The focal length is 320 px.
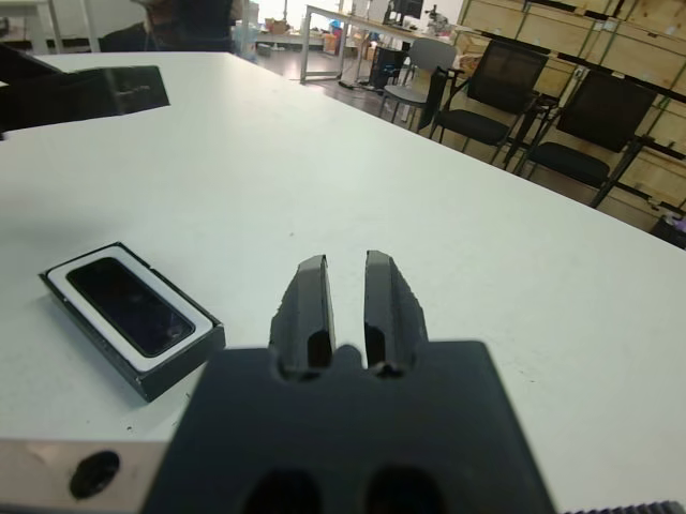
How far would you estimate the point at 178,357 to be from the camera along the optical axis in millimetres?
167

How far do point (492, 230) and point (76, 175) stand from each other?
45.0 cm

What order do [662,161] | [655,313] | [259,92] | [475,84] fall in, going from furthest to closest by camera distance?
1. [475,84]
2. [662,161]
3. [259,92]
4. [655,313]

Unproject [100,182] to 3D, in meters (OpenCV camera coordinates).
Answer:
(-0.245, -0.089, 0.303)

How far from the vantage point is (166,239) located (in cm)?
26.2

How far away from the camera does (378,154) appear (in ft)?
1.686

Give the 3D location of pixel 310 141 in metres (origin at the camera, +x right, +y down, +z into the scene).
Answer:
(-0.070, -0.210, 0.502)

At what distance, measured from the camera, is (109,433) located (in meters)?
0.152

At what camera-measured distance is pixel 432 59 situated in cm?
230.6

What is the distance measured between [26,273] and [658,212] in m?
2.887

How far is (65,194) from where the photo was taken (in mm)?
280

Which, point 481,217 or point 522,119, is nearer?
point 481,217

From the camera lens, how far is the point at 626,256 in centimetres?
40.3

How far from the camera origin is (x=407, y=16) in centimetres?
335.0

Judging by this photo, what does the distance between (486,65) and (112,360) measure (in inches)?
113.43

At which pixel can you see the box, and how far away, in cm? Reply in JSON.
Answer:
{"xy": [135, 321], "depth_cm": 17.6}

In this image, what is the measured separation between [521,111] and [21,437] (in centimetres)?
263.0

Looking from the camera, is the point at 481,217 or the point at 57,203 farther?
the point at 481,217
